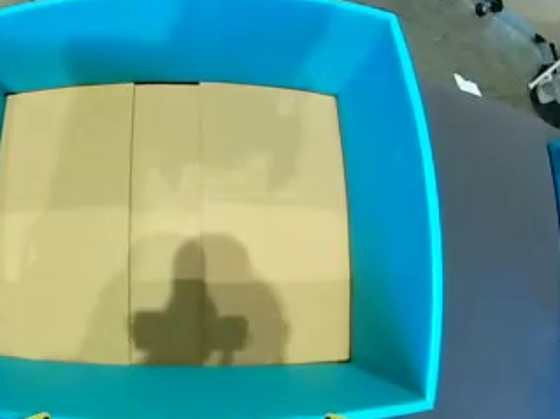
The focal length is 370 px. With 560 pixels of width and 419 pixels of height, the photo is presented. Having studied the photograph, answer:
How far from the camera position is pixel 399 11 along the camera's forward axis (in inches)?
59.37

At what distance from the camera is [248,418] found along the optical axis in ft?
0.627

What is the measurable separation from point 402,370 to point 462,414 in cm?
23.2

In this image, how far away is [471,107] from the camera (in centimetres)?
46.1

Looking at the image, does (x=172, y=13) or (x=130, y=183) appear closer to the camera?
(x=172, y=13)

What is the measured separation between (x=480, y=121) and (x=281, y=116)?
29.6 centimetres

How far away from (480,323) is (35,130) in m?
0.547

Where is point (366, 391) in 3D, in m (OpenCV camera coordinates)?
(0.068, 0.126, 0.241)

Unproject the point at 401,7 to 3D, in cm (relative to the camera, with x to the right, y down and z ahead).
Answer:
(62.1, -96.5, 151.8)

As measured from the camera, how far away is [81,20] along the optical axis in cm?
23.9

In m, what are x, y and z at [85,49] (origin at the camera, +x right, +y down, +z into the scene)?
(-0.160, -0.151, 0.277)

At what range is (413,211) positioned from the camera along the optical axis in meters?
0.261

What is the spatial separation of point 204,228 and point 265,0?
0.207 m

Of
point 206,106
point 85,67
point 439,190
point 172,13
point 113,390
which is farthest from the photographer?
point 439,190

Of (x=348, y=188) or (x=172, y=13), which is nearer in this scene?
(x=172, y=13)

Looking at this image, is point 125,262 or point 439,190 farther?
point 439,190

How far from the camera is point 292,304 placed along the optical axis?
1.119 feet

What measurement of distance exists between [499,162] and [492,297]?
0.182m

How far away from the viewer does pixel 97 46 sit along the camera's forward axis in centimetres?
27.7

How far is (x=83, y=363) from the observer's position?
0.277 meters

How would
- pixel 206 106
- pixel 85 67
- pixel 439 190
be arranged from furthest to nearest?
1. pixel 439 190
2. pixel 206 106
3. pixel 85 67

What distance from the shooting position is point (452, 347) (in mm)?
386

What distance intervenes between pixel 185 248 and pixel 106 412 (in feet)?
0.566
